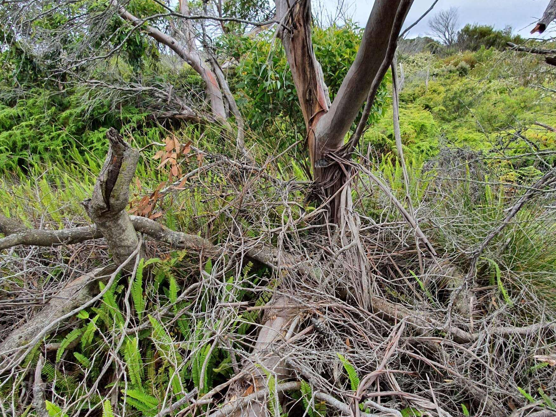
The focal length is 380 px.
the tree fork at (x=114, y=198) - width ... 0.14 meters.
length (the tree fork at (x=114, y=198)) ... 0.46 meters.
